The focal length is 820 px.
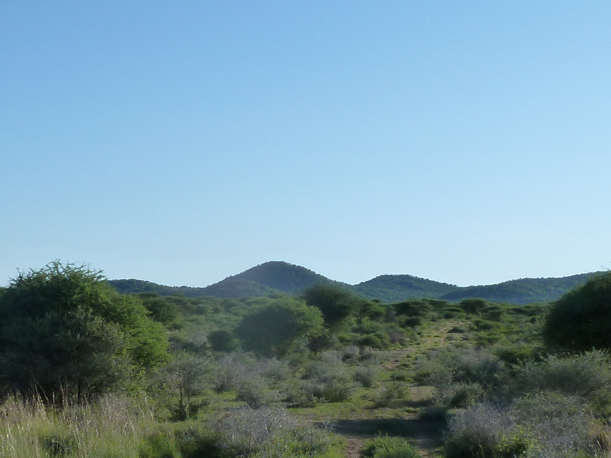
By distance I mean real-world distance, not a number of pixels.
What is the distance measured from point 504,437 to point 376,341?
119 feet

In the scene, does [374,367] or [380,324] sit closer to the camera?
[374,367]

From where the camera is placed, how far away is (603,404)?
18.3 metres

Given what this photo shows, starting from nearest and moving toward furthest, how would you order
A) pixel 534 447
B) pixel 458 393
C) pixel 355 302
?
pixel 534 447
pixel 458 393
pixel 355 302

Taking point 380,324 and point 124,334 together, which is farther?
point 380,324

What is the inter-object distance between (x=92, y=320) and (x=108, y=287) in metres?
2.59

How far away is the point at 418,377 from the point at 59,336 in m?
16.1

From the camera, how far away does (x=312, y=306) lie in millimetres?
48679

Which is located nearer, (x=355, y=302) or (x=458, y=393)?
(x=458, y=393)

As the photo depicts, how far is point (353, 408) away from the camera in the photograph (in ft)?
73.2

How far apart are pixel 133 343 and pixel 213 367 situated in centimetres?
523

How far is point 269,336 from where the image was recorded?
130 feet

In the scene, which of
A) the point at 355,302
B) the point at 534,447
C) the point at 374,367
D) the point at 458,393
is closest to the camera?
the point at 534,447

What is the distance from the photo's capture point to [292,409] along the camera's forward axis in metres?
22.0

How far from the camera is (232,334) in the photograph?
40964 mm

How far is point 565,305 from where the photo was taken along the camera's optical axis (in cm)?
2418

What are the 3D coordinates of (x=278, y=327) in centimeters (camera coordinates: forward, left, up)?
(4008, 141, -497)

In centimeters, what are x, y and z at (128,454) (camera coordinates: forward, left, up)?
(1209, 270, -346)

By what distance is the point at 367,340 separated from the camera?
1974 inches

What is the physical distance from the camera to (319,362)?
32063mm

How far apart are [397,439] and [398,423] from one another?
17.0ft

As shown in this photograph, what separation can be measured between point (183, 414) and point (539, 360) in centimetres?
1077

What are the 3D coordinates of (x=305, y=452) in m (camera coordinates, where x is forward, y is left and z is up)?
(13.62, 0.01, -3.81)
